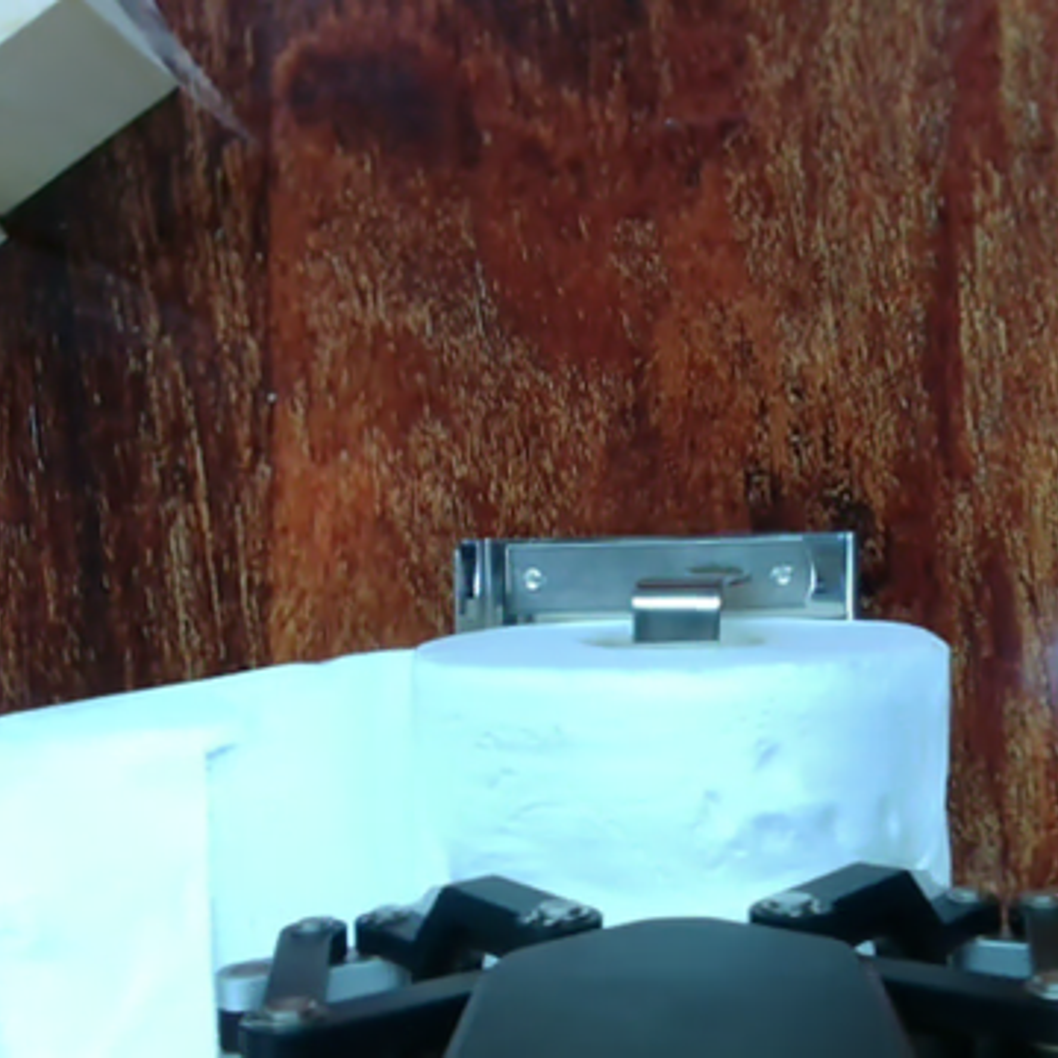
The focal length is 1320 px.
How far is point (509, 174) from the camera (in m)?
0.35
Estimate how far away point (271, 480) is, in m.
0.35
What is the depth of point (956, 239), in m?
0.35
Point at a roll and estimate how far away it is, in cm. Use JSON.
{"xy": [656, 780], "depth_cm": 21.7}
